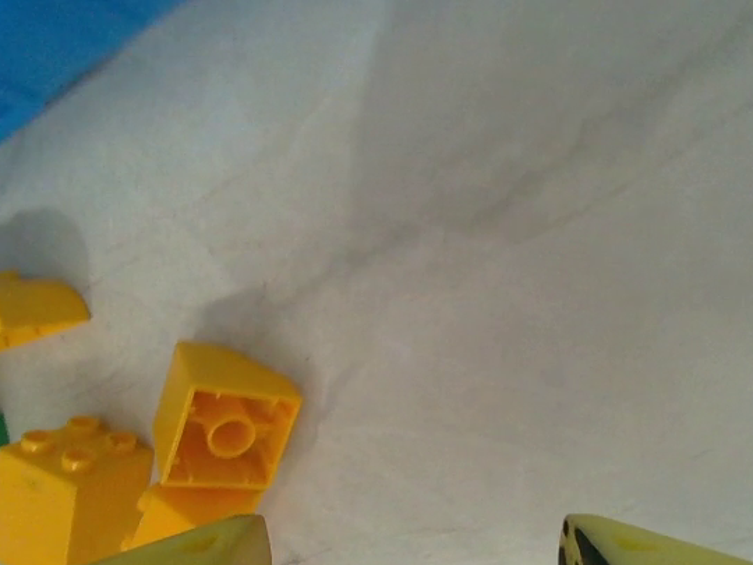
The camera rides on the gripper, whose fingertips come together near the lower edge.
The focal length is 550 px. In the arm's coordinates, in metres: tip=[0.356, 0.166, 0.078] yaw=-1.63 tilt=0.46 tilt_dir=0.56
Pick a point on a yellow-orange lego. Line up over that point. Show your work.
Yellow-orange lego: at (226, 410)
Going straight down, the gripper lands at: (475, 442)
Gap right in the image ≈ -0.065 m
Gap up in the image ≈ 0.010 m
Image right, in the arm's axes = (cos(yaw), sin(yaw)) = (cos(-1.63), sin(-1.63)) = (-0.059, -0.998)
Image up, in the arm's axes = (-sin(yaw), cos(yaw)) = (0.998, -0.059)
Move = gap right · image right + gap up · image up = -0.065 · (-0.059, -0.998) + 0.010 · (0.998, -0.059) = (0.014, 0.064) m
New position = tip + move = (0.356, 0.166) + (0.014, 0.064) = (0.370, 0.230) m
Distance to move = √(0.014² + 0.064²) = 0.066 m
Lined up to begin with (within 0.02 m)? 0.066 ≥ 0.02, so no
